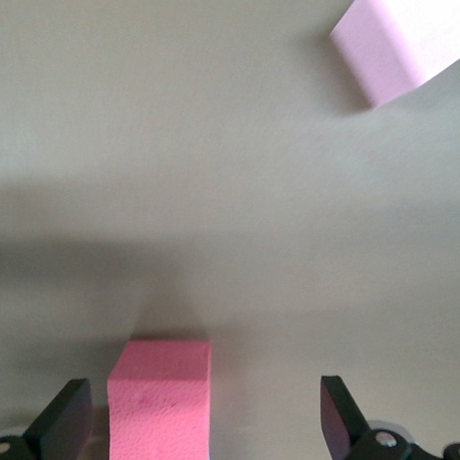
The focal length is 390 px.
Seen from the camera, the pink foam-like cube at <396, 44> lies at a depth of 8.3 inches.
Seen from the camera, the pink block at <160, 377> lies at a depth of 9.0 inches.
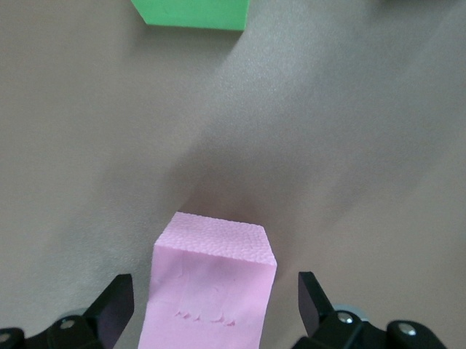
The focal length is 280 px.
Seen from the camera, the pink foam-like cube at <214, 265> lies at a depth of 5.3 inches.
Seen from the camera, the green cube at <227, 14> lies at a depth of 6.1 inches.
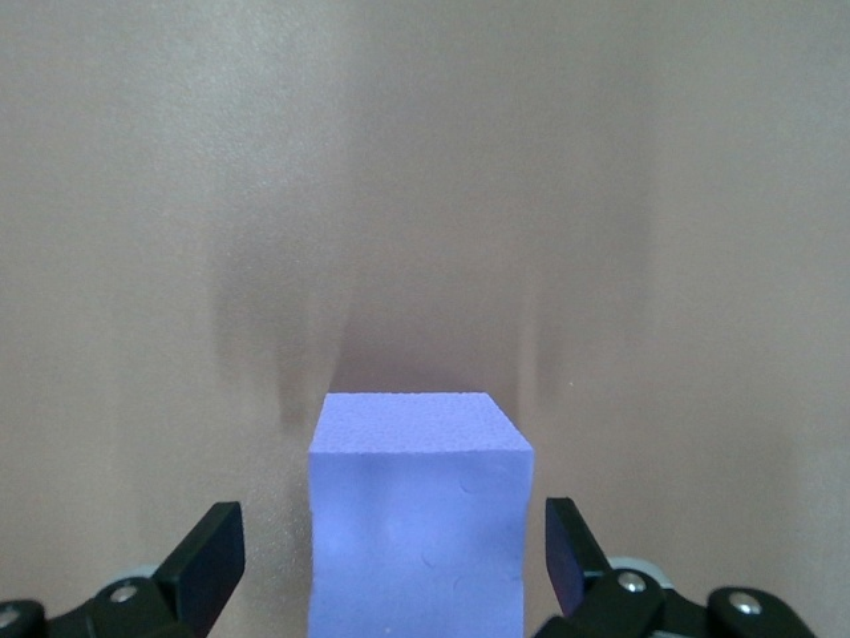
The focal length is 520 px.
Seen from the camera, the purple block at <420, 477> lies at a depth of 5.4 inches.
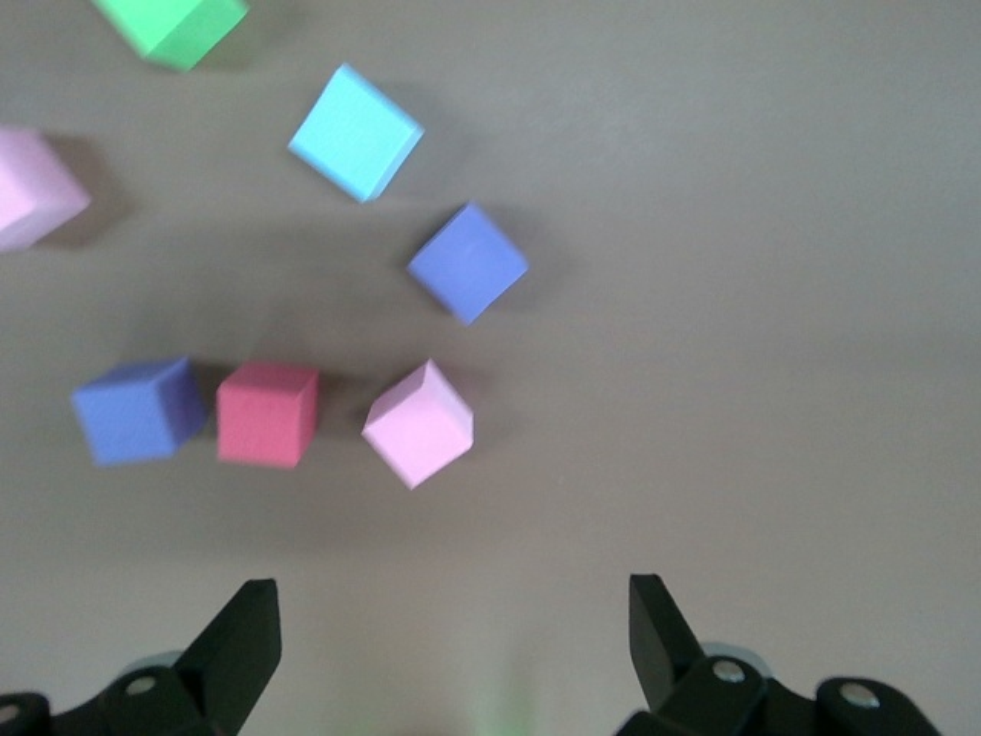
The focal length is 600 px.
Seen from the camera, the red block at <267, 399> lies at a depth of 17.4 inches.
